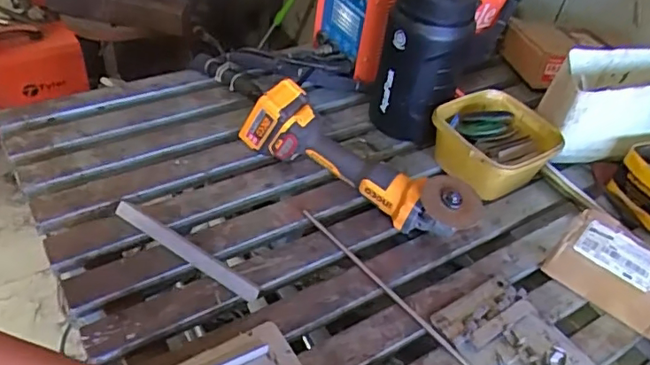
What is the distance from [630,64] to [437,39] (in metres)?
0.319

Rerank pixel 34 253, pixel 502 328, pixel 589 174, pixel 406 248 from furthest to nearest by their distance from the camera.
pixel 34 253 > pixel 589 174 > pixel 406 248 > pixel 502 328

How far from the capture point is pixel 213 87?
98.0 cm

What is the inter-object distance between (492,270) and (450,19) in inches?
13.92

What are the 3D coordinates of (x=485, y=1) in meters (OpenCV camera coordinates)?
(0.294, -0.331, 1.021)

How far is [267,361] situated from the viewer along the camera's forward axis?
63.0 centimetres

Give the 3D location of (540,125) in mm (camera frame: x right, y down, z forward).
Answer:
(342, -91, 886)

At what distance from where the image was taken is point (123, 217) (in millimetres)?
764

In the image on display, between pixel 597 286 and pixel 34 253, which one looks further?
pixel 34 253

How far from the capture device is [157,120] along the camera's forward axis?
0.917 meters

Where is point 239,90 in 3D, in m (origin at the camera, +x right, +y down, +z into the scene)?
(-0.149, -0.160, 0.973)

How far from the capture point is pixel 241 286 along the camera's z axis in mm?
700

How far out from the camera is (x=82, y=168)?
2.698 feet

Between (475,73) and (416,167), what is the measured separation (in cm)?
33.5

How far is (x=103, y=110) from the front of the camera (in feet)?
3.032

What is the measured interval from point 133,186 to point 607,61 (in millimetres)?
739

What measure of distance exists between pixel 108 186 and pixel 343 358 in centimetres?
41.5

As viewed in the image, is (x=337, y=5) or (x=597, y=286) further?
(x=337, y=5)

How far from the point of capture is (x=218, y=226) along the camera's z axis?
0.769 metres

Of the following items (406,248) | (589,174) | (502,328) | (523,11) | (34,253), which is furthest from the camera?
(34,253)

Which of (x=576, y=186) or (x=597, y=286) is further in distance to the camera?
(x=576, y=186)

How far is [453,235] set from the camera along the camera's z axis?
78.1cm

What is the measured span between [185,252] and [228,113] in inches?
11.68
